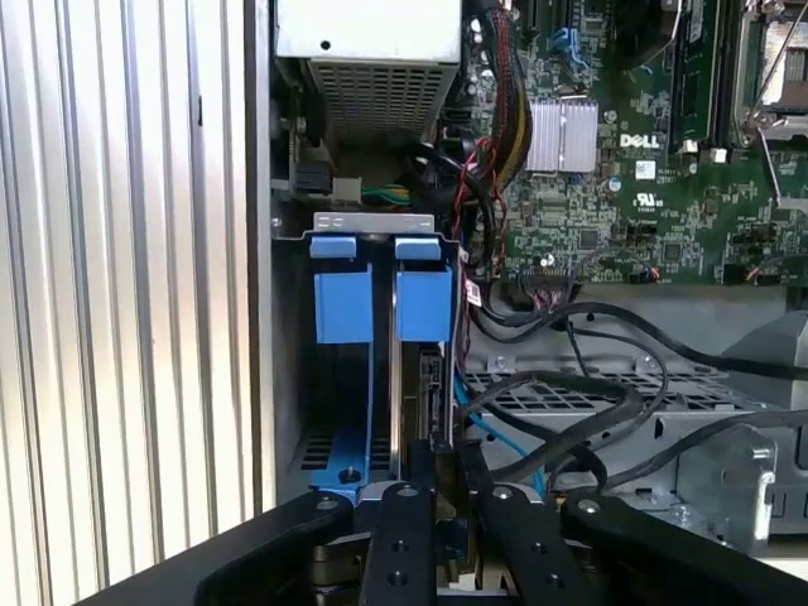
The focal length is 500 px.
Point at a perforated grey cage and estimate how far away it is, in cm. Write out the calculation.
Position in the image: (383, 59)
Edge pixels: (309, 71), (456, 71)
Apparent size = 456 - 309 = 147 px
True size ≈ 5.2 cm
Distance from the camera = focal length * true size / apparent size = 500 * 5.2 / 147 = 17.7 cm
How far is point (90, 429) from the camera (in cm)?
33.8
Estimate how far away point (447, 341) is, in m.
0.189
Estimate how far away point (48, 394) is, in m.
0.333
